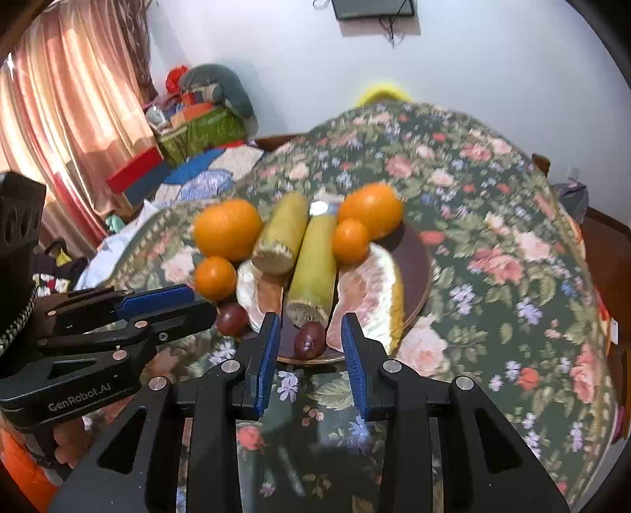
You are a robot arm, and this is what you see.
1. Against the orange near [375, 205], is the dark round fruit near [310, 346] down or up in the picture?
Down.
2. Which side of the dark green floral cloth near [509, 314] is the dark round fruit near [310, 346] on in the image, left or right?
Left.
3. Keeping the dark green floral cloth near [509, 314] where it is, which way must the orange near [375, 205] be moved to reach it, right or left?
Right.
4. The dark round fruit near [310, 346] narrower than 4 centimetres? Return a boolean.
True
5. Along the horizontal axis of the image, is the brown plate near [410, 253] left or right of the dark green floral cloth near [509, 314]?
Left.
6. Picture-wise, does getting the dark round fruit near [310, 346] to the brown plate near [410, 253] require moving it down or up?
Up.
